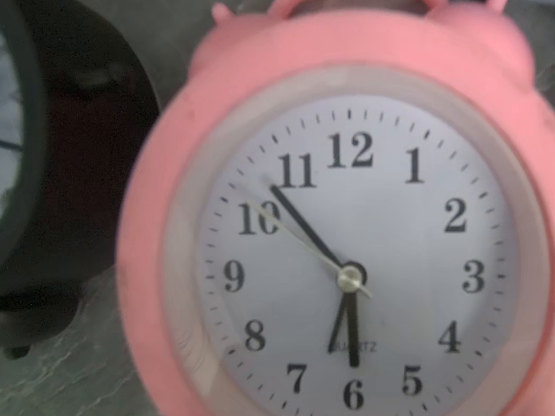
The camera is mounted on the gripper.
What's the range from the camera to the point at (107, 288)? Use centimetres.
The camera is separated from the point at (107, 288) by 13.9 cm.
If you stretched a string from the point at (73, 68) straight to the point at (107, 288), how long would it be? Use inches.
The vector from the point at (73, 68) to the point at (107, 288) has a length of 2.6 in.
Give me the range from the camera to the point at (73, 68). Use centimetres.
The point at (73, 68) lies at roughly 11.0 cm from the camera.
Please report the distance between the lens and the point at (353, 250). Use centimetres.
The z-distance from the camera to the point at (353, 250) is 8.1 cm.
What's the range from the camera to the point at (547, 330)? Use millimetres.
The depth of the point at (547, 330) is 60 mm.
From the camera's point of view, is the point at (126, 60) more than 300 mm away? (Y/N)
N.
